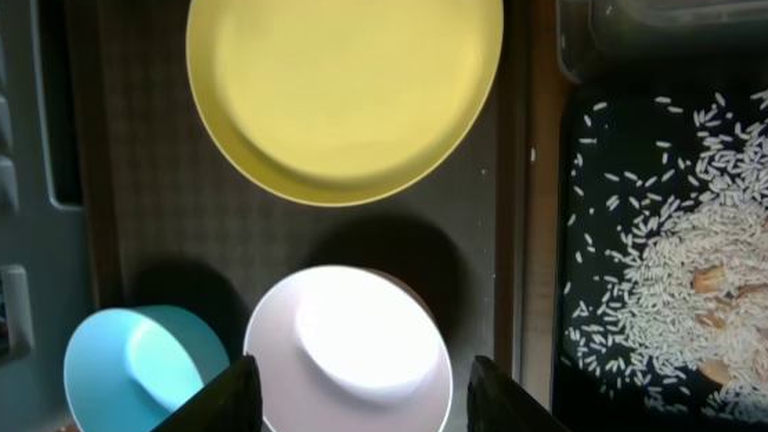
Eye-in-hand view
> What is the projected distance from the fingertips to the yellow plate near <342, 68> along the approach direction (m)? A rough figure will do.
0.21 metres
> How far left/right must the TCP travel to sit in line with the white bowl near <345, 345> (m)? A rough figure will do.
Left 0.01 metres
> In order to align with the light blue bowl near <145, 351>, should the arm translate left or right?
Left
> how much do i slide the jaws over and up or down so they're lined up on the yellow plate near <342, 68>
[m] A rough figure will do.
Left 0.01 metres, up 0.05 metres
> Would the gripper still be short of the dish rack near <4, 252> after advancing 0.1 metres in the direction it points?
Yes
> Give the lateral move that would center the gripper on the dish rack near <4, 252>. [m] A rough figure will do.
Left 0.22 metres
> How far forward of the tool tip is the white bowl near <345, 345>, along the tool axis (m)? A rough figure will do.
0.16 metres
